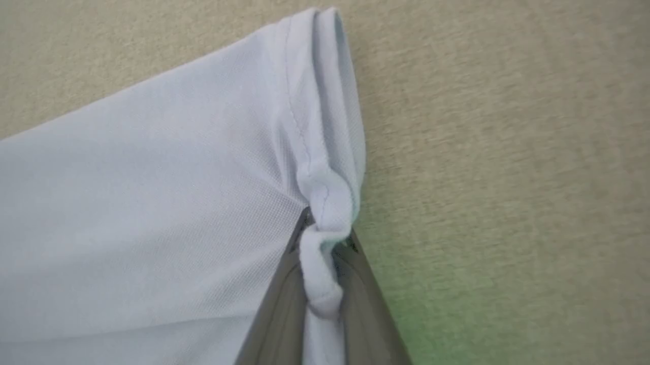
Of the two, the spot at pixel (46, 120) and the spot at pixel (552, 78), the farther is the spot at pixel (46, 120).
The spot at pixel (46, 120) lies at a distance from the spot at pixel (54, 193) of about 0.05 m.
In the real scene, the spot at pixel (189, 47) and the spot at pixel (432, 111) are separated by 0.12 m, point to point.
